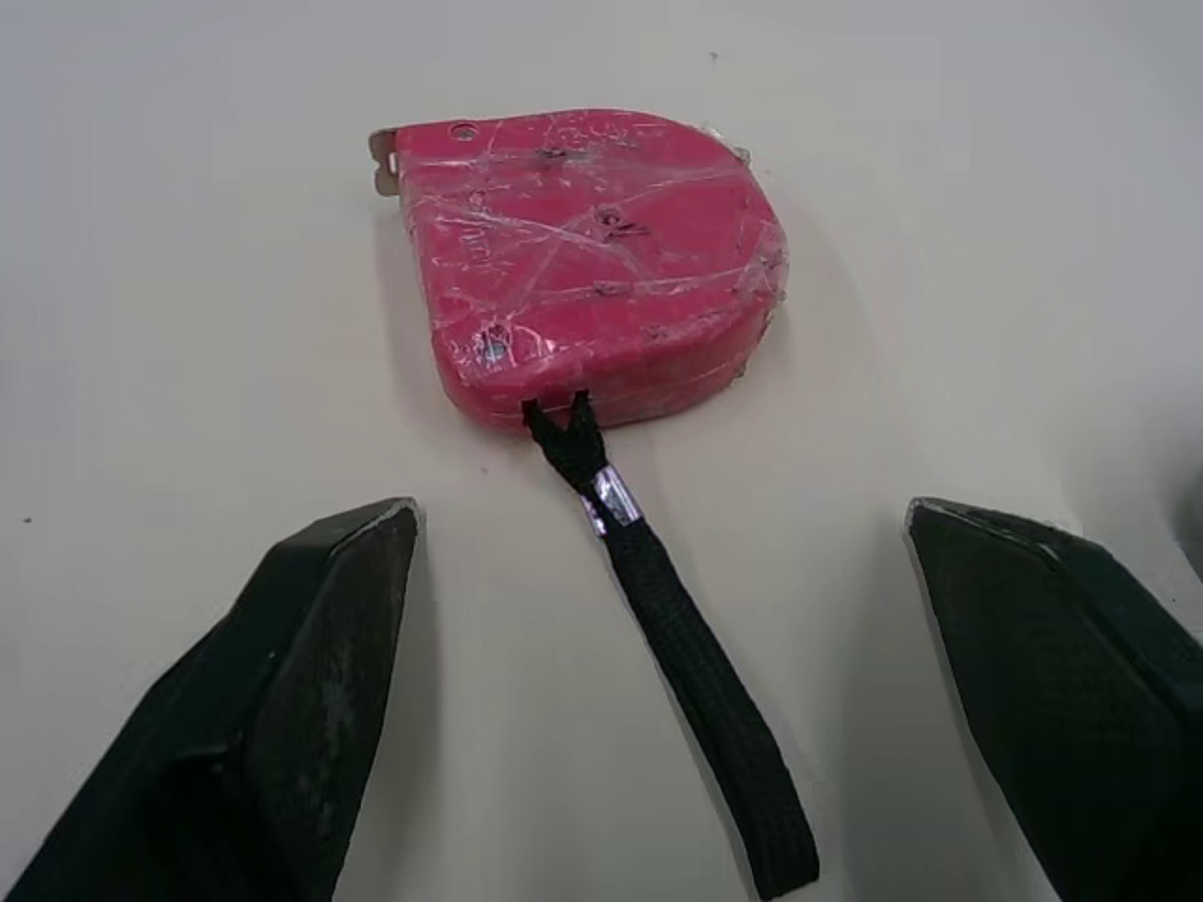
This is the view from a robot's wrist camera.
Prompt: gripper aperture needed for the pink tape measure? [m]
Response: 0.053 metres

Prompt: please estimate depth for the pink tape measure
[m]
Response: 0.105 metres

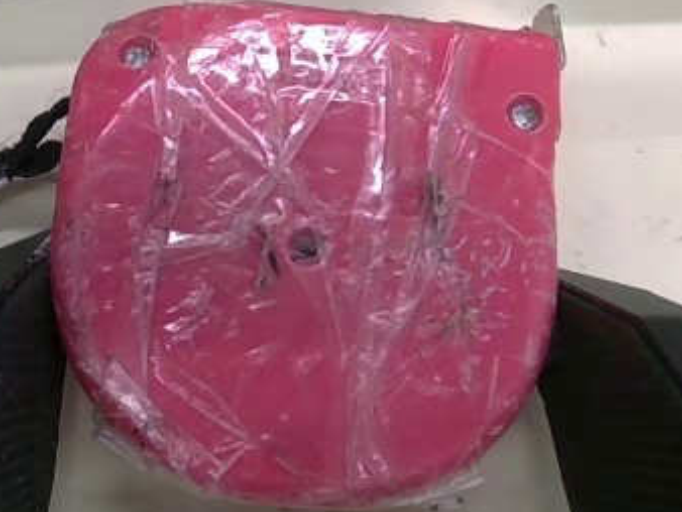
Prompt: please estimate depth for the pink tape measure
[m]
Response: 0.083 metres

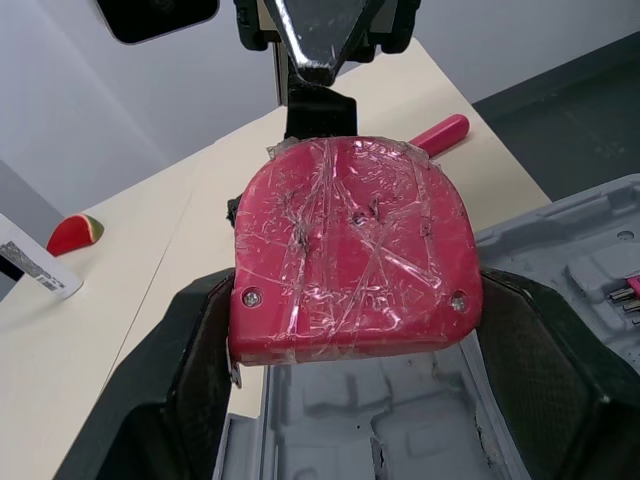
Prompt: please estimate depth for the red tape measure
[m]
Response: 0.088 metres

